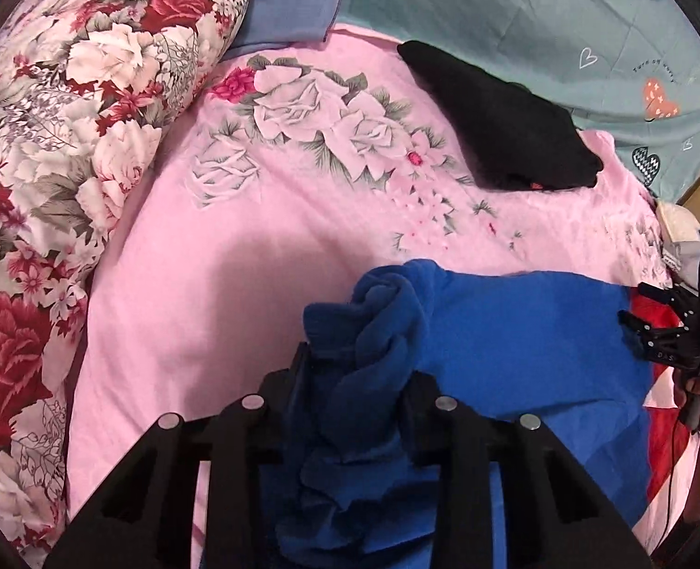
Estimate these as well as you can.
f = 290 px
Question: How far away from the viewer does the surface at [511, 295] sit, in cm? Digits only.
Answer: 16.4

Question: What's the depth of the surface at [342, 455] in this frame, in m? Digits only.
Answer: 0.092

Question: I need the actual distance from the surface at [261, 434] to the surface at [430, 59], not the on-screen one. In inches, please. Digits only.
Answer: 14.7

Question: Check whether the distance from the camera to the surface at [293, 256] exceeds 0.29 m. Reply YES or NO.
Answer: NO

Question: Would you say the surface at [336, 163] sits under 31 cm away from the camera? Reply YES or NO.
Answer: YES

